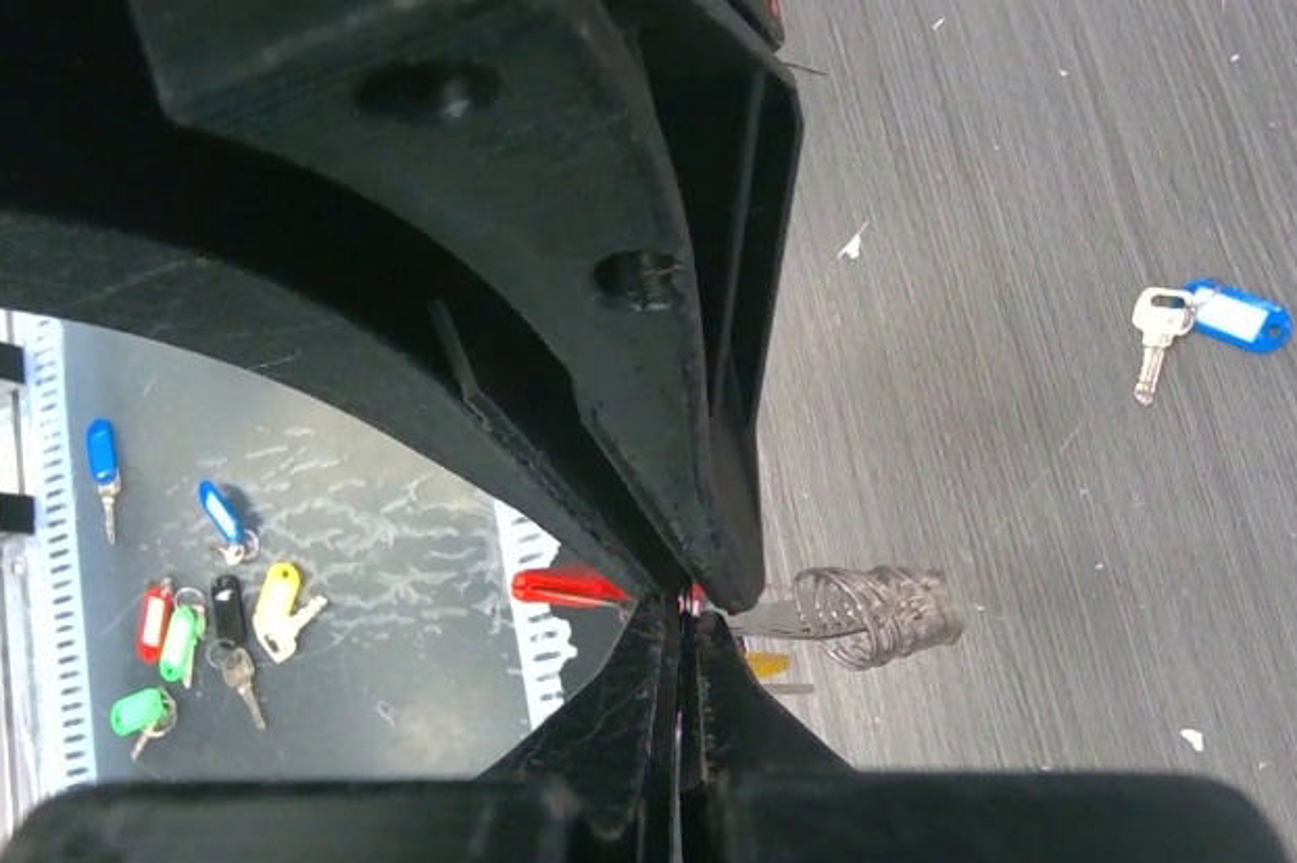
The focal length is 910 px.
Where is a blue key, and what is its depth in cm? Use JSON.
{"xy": [1241, 317], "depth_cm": 39.3}
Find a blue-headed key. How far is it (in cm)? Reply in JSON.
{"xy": [101, 436], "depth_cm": 62.2}
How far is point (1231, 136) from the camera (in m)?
0.405
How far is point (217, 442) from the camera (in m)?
0.591
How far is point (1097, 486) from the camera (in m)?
0.411
